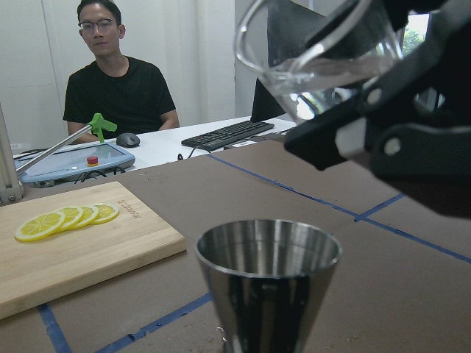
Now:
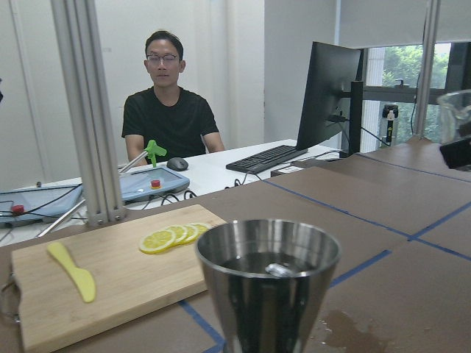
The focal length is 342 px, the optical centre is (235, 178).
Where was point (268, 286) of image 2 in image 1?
on the gripper
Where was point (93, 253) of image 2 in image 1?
out of view
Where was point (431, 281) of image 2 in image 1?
hidden
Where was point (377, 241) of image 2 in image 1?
hidden
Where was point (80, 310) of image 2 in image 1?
out of view
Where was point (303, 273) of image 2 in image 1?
on the gripper
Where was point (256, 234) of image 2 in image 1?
moved
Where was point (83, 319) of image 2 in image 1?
out of view
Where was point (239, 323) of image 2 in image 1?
on the gripper
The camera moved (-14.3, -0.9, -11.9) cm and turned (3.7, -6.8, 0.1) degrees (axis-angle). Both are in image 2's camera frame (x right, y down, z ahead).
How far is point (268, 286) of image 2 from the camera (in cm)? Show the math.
Same point in image 1: it moves with the camera, so can't triangulate
Depth ≈ 9.4 cm
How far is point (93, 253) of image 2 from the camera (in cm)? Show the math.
Same point in image 1: out of view, so can't triangulate
Depth ≈ 54.4 cm
